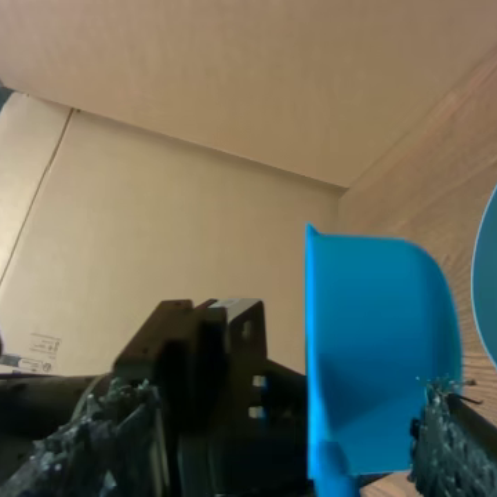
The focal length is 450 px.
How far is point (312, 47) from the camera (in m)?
0.601
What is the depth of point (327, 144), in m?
0.822
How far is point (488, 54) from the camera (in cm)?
54.6
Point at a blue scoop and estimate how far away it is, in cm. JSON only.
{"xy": [381, 315], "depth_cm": 13.0}
